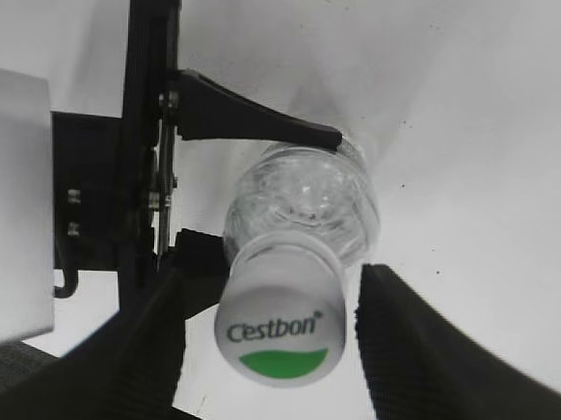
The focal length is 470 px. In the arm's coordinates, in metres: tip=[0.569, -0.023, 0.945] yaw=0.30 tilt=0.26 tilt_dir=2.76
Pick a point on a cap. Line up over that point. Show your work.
Cap: at (280, 318)
Going straight down, the gripper lands at: (272, 301)
Offset right in the picture ≈ 0.004 m
Offset up in the picture ≈ 0.003 m
Picture right, in the arm's axes = (cos(yaw), sin(yaw)) = (cos(0.30), sin(0.30)) = (0.955, 0.296)
Picture up, in the arm's axes = (-sin(yaw), cos(yaw)) = (-0.296, 0.955)
Move = offset right × picture right + offset up × picture up = 0.004 × (0.955, 0.296) + 0.003 × (-0.296, 0.955) = (0.003, 0.004) m
New position = tip + move = (0.569, -0.023) + (0.003, 0.004) = (0.572, -0.019) m
Distance to move = √(0.003² + 0.004²) = 0.005 m
Lined up already (within 0.02 m)? 0.005 < 0.02, so yes
